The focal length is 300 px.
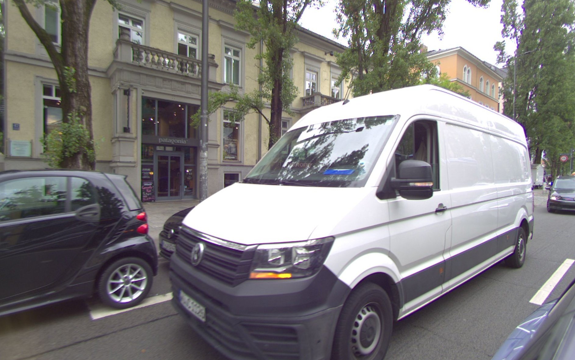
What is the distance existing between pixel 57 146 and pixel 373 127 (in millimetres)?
7851

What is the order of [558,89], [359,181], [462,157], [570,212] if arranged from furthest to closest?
1. [558,89]
2. [570,212]
3. [462,157]
4. [359,181]

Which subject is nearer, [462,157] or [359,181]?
[359,181]

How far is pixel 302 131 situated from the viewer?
391 cm

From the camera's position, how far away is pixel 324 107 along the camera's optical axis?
3865mm

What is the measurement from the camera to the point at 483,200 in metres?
3.83

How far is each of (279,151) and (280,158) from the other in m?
0.09

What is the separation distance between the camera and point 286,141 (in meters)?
4.02

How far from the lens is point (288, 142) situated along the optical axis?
4.02 m

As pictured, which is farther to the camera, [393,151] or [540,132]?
[540,132]

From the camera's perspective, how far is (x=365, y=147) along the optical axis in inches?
94.5

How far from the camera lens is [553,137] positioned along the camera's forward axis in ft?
106

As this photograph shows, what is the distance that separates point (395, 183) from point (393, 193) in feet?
0.37

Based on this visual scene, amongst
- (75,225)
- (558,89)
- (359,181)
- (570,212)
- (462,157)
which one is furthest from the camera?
(558,89)

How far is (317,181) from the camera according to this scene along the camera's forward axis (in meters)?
2.51

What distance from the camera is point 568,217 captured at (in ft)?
37.7

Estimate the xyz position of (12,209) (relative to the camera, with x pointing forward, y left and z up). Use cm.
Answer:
(364, 333, -35)

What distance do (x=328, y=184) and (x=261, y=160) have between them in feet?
5.40

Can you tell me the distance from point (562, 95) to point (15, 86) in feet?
144

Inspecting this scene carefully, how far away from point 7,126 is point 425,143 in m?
14.6

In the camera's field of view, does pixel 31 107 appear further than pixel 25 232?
Yes

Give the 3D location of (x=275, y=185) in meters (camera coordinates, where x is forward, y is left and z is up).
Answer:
(2.73, 0.11, -0.05)

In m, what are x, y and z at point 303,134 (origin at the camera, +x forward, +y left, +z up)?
(4.04, -0.21, 0.58)
